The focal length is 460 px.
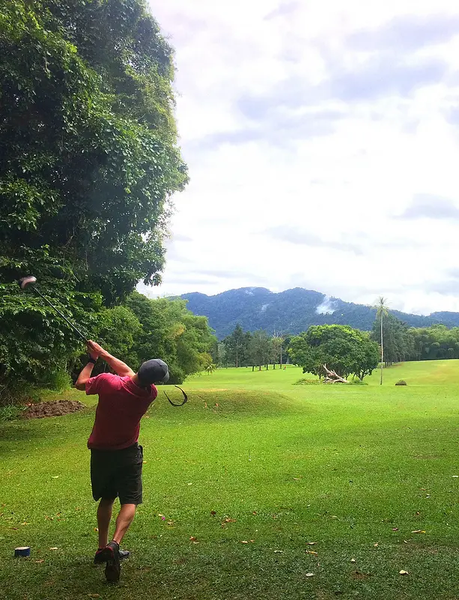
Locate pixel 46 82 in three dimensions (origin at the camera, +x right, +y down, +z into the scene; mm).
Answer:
(-4664, -5553, 11852)

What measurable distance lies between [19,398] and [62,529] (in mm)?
15728

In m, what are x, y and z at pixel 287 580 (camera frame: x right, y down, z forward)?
(0.53, 2.59, 4.29)

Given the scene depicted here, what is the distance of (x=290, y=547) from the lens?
5285mm

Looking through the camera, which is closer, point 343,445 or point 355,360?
point 343,445

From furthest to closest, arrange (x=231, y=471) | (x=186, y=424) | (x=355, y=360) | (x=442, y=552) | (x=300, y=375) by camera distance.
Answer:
(x=300, y=375)
(x=355, y=360)
(x=186, y=424)
(x=231, y=471)
(x=442, y=552)

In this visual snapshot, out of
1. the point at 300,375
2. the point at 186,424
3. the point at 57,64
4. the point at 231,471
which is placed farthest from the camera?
the point at 300,375

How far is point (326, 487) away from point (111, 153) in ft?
31.7

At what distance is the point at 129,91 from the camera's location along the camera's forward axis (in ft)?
52.4

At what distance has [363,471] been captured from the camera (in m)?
9.45

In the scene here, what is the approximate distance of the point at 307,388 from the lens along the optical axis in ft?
123

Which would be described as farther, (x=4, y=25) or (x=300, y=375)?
(x=300, y=375)

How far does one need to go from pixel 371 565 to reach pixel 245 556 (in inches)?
50.5

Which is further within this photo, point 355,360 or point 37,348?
point 355,360

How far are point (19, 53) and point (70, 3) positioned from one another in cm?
350

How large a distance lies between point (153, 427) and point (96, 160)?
364 inches

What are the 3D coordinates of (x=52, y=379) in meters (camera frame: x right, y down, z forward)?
(-7.75, 3.50, 20.36)

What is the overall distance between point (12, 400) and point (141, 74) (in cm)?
1404

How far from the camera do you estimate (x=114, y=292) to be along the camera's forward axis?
15.5 metres

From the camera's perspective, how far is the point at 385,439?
43.5 ft

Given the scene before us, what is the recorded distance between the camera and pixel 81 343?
12711mm

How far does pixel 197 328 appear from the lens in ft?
195

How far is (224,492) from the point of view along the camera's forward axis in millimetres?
8094
